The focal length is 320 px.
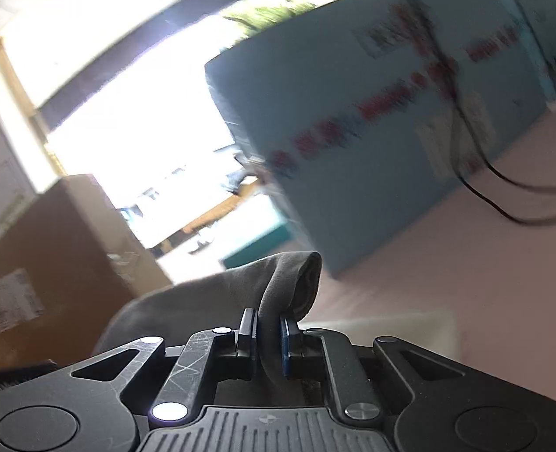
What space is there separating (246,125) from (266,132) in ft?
0.070

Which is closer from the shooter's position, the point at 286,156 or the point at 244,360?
the point at 244,360

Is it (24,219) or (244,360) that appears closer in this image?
(244,360)

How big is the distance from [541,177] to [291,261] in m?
0.334

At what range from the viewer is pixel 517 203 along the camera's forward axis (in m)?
0.276

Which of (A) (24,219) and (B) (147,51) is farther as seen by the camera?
(B) (147,51)

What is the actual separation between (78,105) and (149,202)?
48.40 inches

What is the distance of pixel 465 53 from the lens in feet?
1.094

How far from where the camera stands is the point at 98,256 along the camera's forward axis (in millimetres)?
366

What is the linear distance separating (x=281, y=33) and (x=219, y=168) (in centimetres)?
282.2

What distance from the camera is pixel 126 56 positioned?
8.336 feet

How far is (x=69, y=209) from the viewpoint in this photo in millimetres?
350

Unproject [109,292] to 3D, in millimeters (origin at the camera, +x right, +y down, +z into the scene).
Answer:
(-218, 85, 377)

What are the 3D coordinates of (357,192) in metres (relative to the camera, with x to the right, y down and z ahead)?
(0.086, -0.037, 0.345)

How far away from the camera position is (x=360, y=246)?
0.363 m

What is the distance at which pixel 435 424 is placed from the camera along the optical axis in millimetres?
48

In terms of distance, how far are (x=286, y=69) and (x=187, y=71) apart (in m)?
2.959

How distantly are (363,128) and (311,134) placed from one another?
5.9cm

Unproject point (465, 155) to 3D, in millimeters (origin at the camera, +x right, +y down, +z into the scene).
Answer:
(240, -92, 363)

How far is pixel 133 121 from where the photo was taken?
2819mm

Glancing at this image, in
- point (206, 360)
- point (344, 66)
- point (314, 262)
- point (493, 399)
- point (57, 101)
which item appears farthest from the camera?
point (57, 101)

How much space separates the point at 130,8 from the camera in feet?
7.565

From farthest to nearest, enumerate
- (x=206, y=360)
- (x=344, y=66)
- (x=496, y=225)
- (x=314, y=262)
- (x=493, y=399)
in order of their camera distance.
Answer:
(x=344, y=66) → (x=496, y=225) → (x=314, y=262) → (x=206, y=360) → (x=493, y=399)
